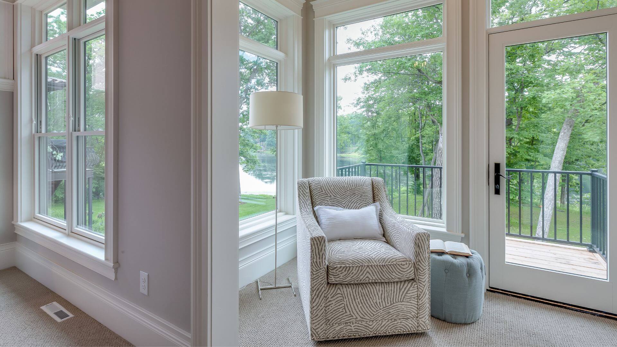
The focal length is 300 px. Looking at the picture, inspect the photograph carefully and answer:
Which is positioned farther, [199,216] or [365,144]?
[365,144]

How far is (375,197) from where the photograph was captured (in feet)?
8.13

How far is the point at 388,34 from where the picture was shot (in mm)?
2818

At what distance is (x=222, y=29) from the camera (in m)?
1.29

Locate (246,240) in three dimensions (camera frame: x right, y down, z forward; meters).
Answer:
(-0.51, 0.55, 2.48)

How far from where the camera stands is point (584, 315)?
2033mm

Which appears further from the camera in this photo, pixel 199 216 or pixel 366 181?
pixel 366 181

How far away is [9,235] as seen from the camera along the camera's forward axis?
2.79 m

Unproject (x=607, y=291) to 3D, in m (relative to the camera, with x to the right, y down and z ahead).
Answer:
(2.02, 0.80, 2.04)

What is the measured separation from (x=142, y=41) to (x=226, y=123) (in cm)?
72

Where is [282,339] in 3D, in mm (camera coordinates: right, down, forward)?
(-152, 966, 1753)

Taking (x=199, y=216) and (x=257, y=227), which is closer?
(x=199, y=216)

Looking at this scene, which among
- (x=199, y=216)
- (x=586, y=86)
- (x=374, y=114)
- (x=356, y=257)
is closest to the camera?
(x=199, y=216)

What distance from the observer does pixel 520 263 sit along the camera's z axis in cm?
231

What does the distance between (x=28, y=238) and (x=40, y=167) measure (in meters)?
0.64

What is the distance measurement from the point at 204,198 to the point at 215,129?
29 centimetres

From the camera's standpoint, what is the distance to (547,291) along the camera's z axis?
7.27 ft

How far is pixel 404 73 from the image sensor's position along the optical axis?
2.77 metres

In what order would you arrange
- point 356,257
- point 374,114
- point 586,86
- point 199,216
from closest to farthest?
point 199,216 → point 356,257 → point 586,86 → point 374,114

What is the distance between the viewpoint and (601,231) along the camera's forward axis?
2.08 m

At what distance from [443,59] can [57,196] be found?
3535 mm

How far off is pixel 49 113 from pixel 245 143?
1.77 meters

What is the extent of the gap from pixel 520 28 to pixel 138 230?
9.63 ft
